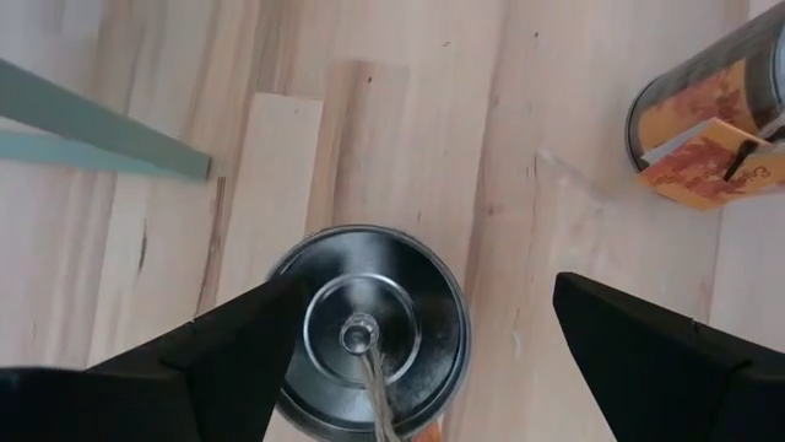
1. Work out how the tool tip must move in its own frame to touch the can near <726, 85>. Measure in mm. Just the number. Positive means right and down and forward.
[117, -54, 65]
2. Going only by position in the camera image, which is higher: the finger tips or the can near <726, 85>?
the can near <726, 85>
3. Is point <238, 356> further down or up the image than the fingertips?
down
